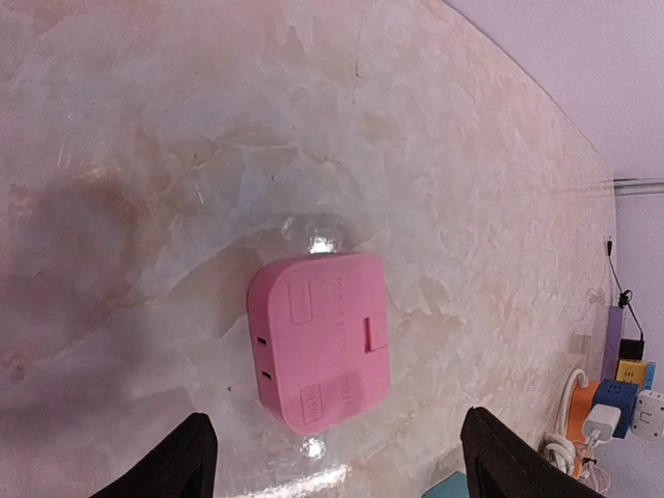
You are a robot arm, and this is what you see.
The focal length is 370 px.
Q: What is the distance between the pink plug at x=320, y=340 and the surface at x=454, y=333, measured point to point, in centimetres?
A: 11.1 centimetres
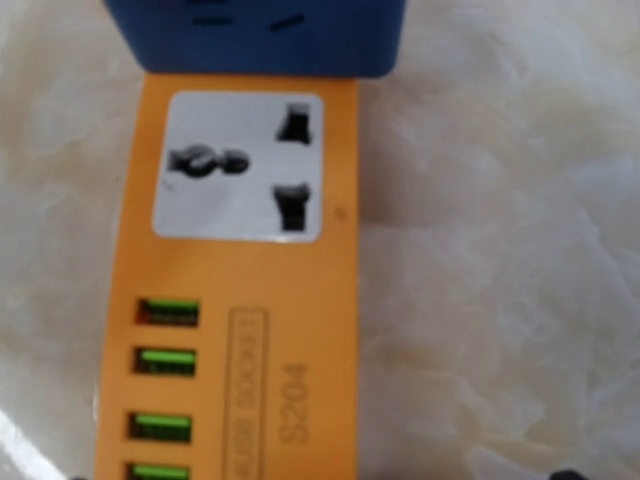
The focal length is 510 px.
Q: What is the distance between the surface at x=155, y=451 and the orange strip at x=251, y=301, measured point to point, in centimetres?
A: 3.3 centimetres
